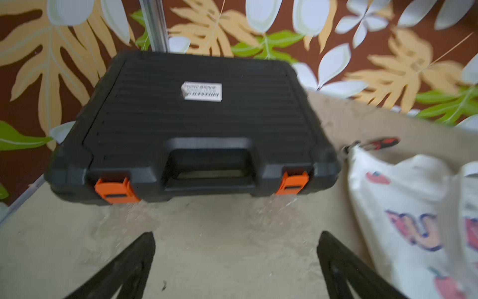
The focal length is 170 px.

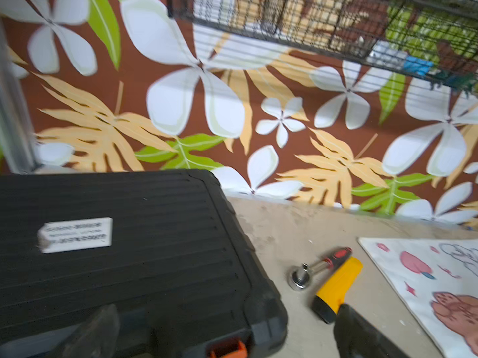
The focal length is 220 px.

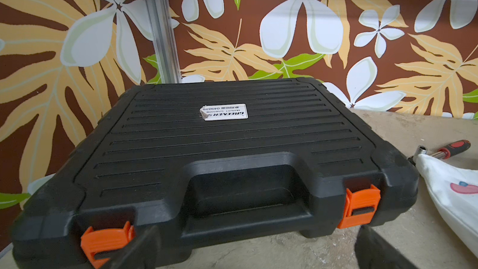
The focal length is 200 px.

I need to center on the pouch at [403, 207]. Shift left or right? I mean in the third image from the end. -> I'm going with right.
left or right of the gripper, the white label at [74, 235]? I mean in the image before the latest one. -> Left, I think.
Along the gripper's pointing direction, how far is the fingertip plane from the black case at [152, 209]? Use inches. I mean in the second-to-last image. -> Looks like 7.2 in.
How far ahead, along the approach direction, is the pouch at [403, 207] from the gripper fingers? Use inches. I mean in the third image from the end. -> It's 4.7 in.
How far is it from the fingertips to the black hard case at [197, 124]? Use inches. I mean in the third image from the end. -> The gap is 6.7 in.
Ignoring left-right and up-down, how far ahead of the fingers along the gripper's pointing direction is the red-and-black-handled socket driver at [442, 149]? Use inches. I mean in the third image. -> It's 8.5 in.
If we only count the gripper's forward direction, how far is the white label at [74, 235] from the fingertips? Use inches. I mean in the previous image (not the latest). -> The white label at [74, 235] is 5.1 in ahead.
